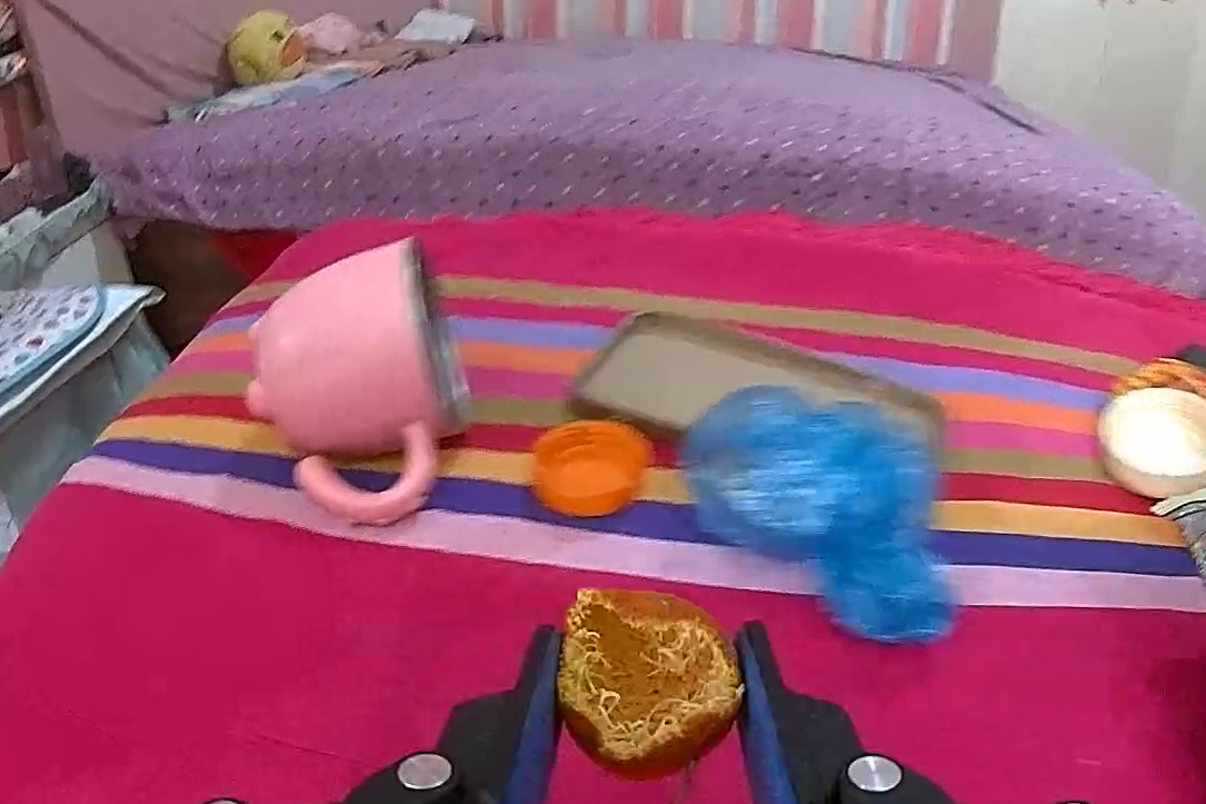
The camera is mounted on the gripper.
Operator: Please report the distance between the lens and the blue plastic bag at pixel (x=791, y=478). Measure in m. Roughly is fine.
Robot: Roughly 0.19 m
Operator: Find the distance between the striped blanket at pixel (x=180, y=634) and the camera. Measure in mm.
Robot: Roughly 181 mm
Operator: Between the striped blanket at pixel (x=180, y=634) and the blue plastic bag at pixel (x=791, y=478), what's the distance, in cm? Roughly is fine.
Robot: Roughly 20 cm
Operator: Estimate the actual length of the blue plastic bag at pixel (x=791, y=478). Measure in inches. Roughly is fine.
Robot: Roughly 3 in
